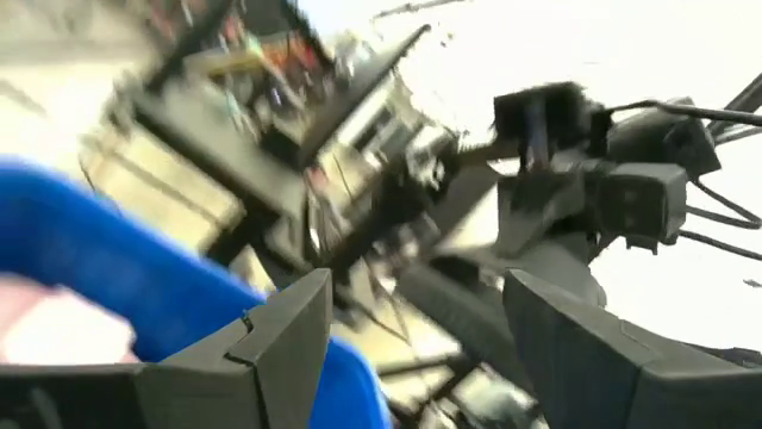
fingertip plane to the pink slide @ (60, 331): 7 inches
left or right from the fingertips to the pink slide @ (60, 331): left
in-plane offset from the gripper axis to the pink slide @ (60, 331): left: 11 inches / down: 6 inches
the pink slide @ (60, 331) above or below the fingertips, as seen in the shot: below
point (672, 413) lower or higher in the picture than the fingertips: lower
